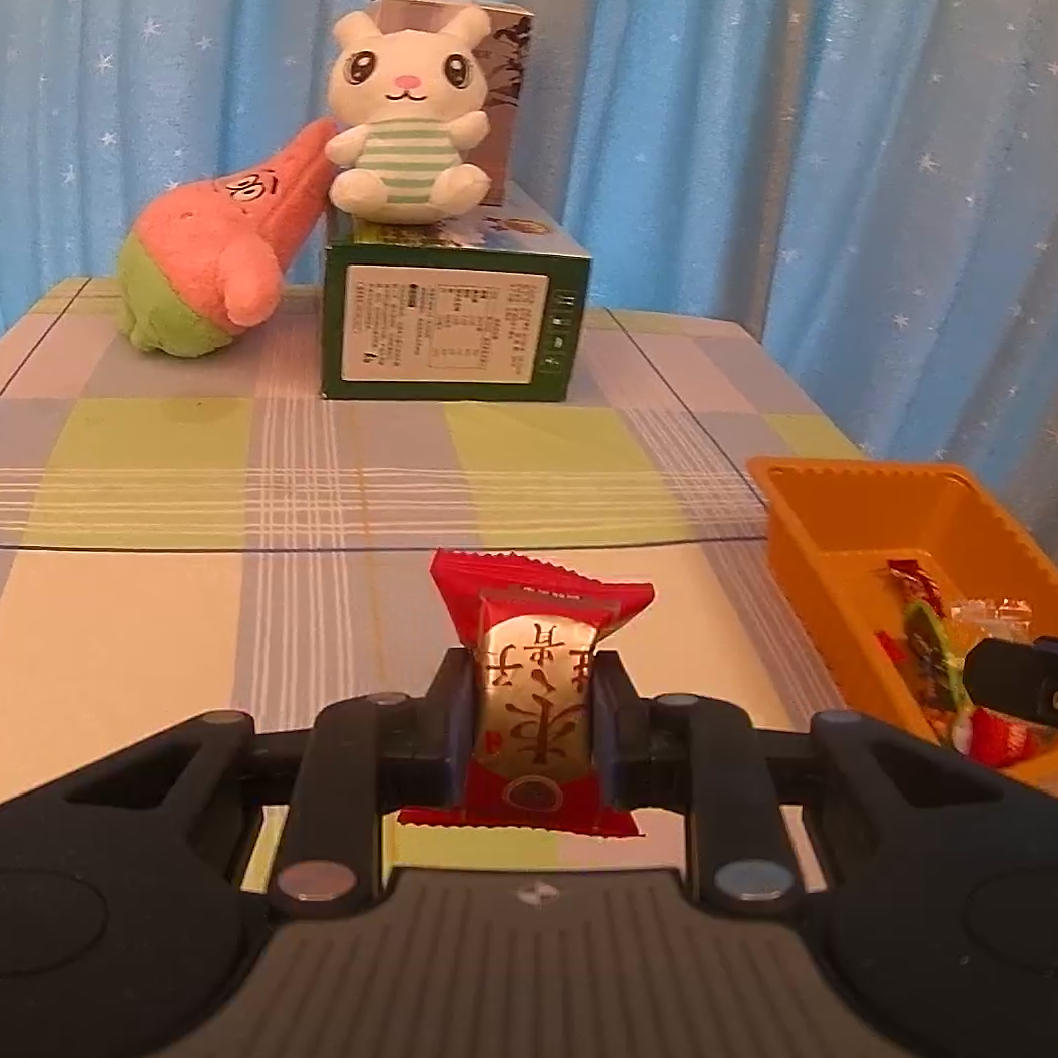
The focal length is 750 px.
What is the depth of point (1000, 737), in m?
0.32
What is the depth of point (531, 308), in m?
0.57
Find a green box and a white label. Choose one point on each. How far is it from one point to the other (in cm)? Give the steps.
Green box: pixel (469, 305), depth ≈ 55.4 cm
White label: pixel (414, 323), depth ≈ 55.1 cm
Offset across the image ≈ 4.4 cm
Depth offset = 55.4 − 55.1 = 0.3 cm
Total distance = √(offset across the image² + depth offset²) = √(4.4² + 0.3²) = 4.4 cm
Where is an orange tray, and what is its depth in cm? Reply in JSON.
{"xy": [837, 517], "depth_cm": 50.4}
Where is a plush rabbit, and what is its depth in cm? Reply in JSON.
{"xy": [408, 92], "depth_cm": 49.2}
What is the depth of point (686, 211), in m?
0.87
